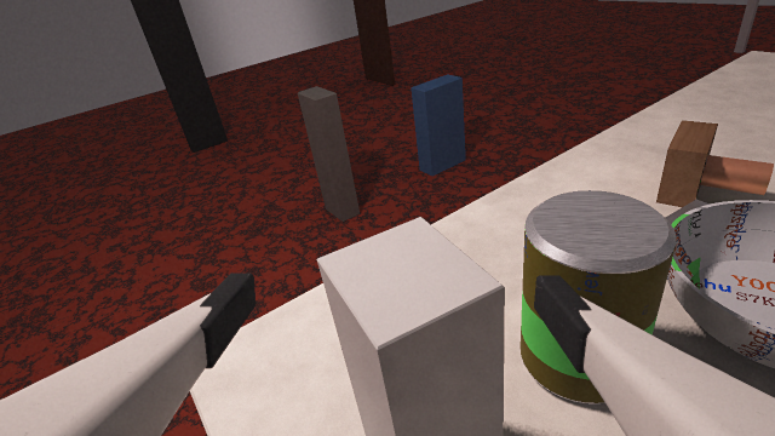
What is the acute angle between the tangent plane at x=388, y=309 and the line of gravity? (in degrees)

90

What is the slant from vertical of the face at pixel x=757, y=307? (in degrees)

90

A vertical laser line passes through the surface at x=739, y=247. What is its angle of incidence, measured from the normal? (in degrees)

52

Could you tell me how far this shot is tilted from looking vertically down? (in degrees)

57

